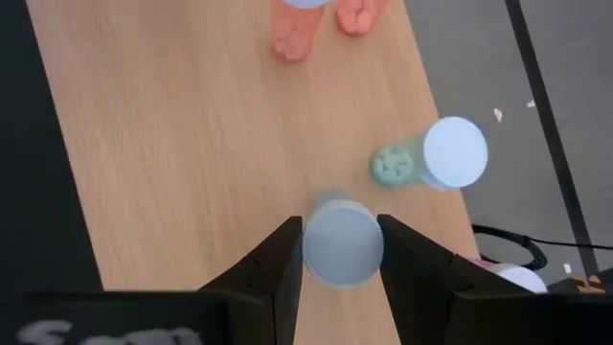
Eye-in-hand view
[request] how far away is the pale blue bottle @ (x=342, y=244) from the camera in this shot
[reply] 98 mm
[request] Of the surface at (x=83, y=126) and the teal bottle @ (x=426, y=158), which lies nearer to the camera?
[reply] the teal bottle @ (x=426, y=158)
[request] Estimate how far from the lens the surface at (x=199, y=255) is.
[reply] 159 mm
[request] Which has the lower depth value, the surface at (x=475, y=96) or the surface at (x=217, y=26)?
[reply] the surface at (x=217, y=26)
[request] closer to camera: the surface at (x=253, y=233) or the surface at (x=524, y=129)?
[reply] the surface at (x=253, y=233)
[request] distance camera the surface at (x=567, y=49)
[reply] 1398 mm
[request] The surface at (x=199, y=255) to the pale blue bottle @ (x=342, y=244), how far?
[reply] 92 mm
